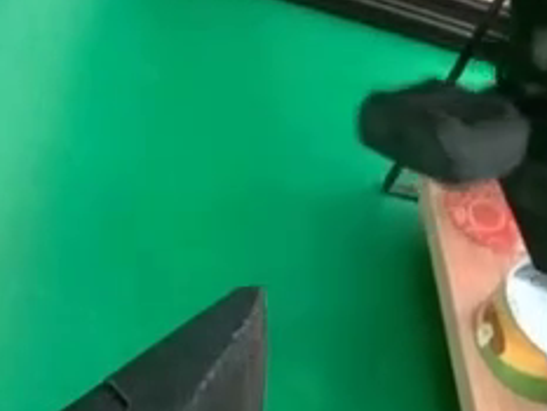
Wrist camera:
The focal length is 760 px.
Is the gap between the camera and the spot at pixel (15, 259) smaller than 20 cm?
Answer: No.
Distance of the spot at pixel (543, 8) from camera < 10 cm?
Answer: No.
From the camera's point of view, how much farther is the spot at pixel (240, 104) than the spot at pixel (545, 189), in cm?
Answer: 21.0 cm.
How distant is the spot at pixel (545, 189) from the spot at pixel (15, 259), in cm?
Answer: 24.5 cm.
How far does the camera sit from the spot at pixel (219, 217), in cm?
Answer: 43.4 cm.
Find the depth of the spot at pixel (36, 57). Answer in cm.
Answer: 47.6 cm.
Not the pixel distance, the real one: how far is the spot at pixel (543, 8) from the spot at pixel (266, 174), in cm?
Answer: 23.5 cm.
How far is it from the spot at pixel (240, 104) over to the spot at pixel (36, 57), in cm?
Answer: 12.6 cm.
